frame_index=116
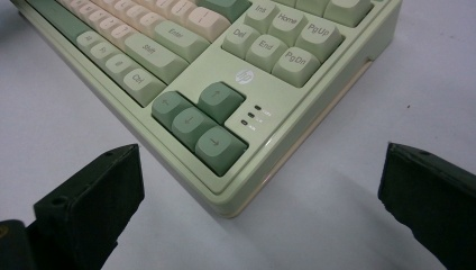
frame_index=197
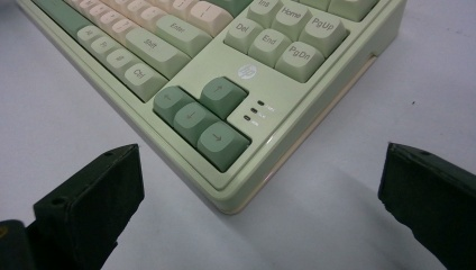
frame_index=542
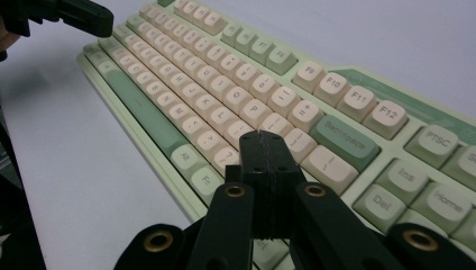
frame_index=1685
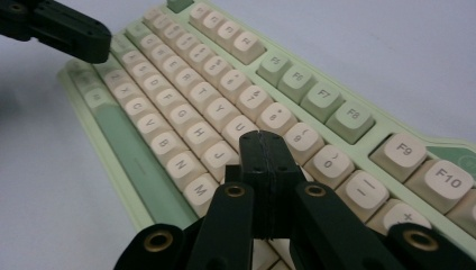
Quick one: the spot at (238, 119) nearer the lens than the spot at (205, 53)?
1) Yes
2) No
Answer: 1
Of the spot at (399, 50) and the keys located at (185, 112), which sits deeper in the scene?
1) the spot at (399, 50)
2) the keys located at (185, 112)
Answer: 1
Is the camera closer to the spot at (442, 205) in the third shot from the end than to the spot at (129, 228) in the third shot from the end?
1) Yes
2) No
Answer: 1
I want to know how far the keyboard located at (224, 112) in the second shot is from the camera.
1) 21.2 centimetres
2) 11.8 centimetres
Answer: 2
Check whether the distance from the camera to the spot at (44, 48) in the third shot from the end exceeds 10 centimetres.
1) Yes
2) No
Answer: 1
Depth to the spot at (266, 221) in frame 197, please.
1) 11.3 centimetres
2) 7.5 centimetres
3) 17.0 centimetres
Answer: 1
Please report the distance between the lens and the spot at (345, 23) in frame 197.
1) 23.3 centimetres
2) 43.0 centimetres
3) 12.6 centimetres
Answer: 3
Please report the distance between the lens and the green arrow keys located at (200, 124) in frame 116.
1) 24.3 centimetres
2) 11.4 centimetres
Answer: 2
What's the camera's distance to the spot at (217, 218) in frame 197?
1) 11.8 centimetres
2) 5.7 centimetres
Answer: 1
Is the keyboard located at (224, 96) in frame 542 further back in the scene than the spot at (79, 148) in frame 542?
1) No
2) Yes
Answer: 1
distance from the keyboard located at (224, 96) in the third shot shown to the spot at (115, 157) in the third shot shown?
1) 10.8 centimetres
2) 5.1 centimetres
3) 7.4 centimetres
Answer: 1
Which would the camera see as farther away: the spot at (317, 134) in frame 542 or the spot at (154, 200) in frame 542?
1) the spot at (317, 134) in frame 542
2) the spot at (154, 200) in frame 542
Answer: 2
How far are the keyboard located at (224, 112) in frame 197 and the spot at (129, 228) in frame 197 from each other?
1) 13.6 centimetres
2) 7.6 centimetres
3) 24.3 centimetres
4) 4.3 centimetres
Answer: 2
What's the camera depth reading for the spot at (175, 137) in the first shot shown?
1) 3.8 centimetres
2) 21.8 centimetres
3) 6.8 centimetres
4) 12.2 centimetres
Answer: 4
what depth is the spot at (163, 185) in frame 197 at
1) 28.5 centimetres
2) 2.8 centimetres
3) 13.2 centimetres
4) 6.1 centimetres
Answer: 3
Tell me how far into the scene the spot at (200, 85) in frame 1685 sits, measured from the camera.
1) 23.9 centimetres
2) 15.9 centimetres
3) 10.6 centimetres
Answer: 2
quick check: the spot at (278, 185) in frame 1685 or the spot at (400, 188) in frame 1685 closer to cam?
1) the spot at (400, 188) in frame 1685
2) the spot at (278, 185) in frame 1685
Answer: 2
